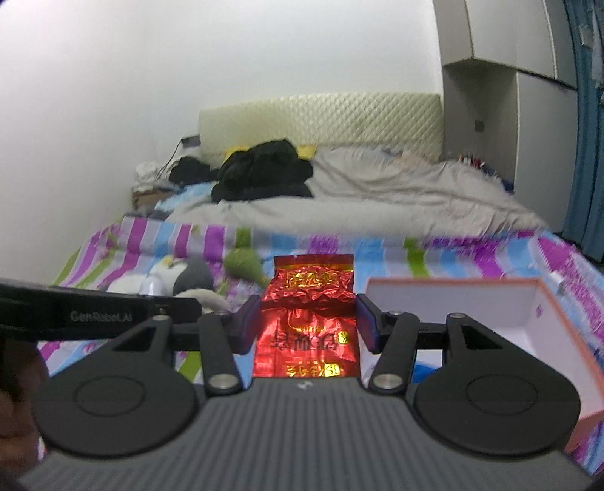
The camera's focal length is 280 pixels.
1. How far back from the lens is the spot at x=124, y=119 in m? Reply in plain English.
1.61 m from the camera.
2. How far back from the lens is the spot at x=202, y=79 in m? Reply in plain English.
1.89 m from the camera.
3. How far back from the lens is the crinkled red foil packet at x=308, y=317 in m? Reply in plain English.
0.14 m from the camera.
